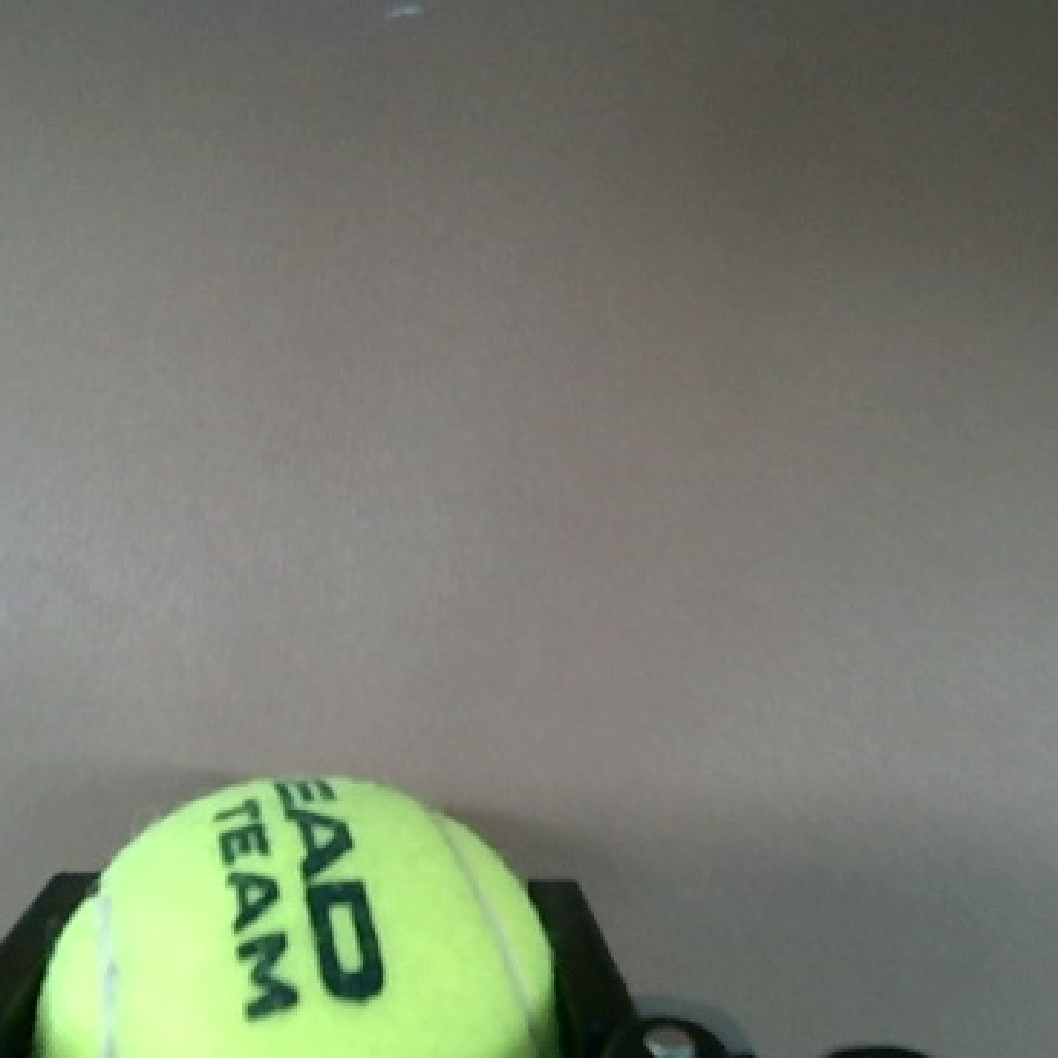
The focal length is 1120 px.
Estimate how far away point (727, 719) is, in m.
0.17
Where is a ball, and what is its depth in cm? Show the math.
Position in the image: (295, 1010)
Edge pixels: (41, 996), (552, 996)
Size in pixels = 552 − 41 = 511 px
True size ≈ 5.5 cm
Distance = focal length × true size / size in pixels = 1120 × 5.5 / 511 = 12.1 cm
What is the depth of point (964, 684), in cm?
17.5
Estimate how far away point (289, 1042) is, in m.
0.11
